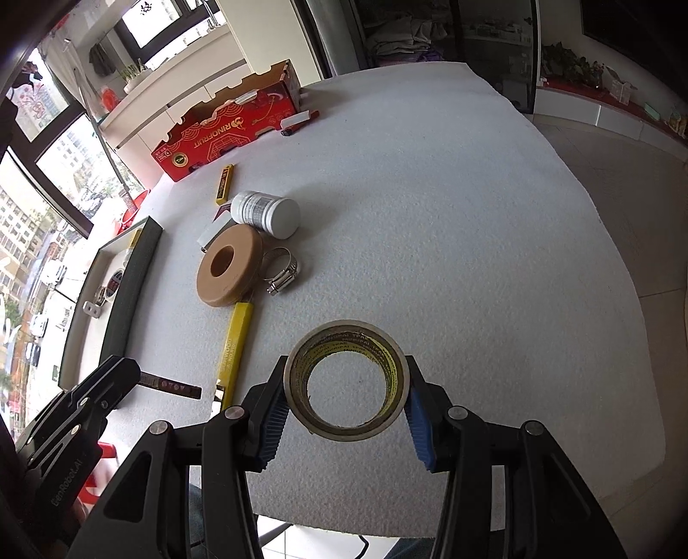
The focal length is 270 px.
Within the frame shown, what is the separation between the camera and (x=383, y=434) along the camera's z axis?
0.150 meters

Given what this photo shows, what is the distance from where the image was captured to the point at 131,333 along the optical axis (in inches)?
10.17

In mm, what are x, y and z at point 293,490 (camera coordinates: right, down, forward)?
(-37, 134, 143)

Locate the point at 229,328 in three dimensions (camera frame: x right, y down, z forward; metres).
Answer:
(-0.099, 0.029, 0.208)

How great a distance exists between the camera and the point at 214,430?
6.5 cm

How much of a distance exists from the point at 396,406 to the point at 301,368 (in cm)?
4.0

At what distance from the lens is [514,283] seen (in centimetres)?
17.2

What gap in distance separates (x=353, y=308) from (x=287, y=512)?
161 mm

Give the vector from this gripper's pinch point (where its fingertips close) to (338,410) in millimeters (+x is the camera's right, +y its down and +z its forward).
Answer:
(-7, 41, 35)

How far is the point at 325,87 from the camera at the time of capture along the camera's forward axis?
45.5 cm

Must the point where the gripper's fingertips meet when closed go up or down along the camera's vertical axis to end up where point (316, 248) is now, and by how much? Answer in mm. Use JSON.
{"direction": "up", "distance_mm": 77}

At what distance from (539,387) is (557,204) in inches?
7.05

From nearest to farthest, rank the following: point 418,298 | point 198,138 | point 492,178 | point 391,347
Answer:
point 391,347
point 418,298
point 492,178
point 198,138

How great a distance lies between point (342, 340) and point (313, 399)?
0.279 feet

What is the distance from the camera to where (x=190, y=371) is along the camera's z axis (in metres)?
0.209

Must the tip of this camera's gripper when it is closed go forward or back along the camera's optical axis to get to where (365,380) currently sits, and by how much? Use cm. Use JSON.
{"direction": "forward", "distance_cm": 4.1}

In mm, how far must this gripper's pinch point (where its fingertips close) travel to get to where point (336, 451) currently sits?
70

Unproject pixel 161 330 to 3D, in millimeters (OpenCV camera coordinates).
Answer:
(-208, 41, 243)

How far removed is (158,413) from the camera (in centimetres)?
19.5

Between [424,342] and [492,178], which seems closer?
[424,342]

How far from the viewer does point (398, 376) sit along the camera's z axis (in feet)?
0.311

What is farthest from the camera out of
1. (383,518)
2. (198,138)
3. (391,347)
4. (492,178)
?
(198,138)

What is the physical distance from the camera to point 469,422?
68 mm

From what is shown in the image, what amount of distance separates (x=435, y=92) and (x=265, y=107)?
28.9cm

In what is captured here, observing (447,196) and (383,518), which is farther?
(447,196)

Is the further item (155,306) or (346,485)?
(155,306)

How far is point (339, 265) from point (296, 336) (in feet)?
0.223
